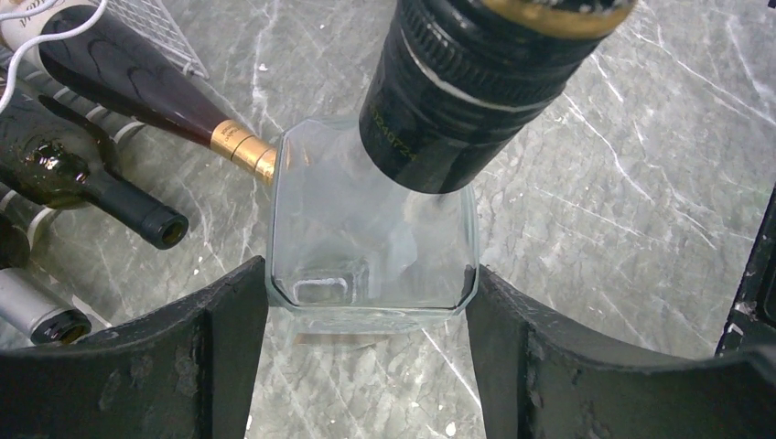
The arm's lateral step to align the jaws with the wine bottle at column 55, row 145 is 237 millimeters to the left.
The forward offset of the wine bottle at column 55, row 145 from the gripper's fingertips along the tool axis is 140 millimeters.
